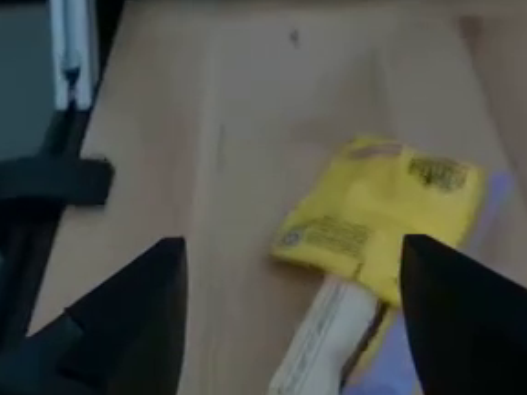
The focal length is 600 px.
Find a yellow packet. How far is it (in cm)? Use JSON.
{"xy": [390, 192], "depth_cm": 23.4}
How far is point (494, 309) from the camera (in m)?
0.074
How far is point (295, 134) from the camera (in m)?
0.278
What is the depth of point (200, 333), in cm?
21.1
